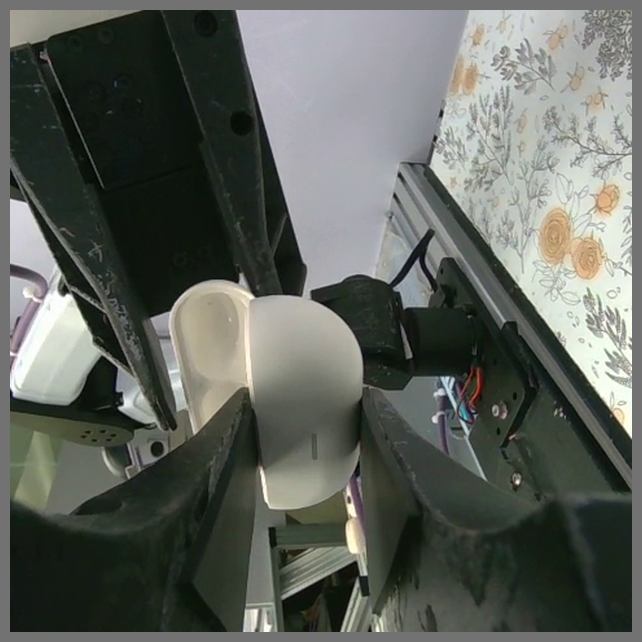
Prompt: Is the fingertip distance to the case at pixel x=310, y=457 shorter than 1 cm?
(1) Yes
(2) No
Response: (2) No

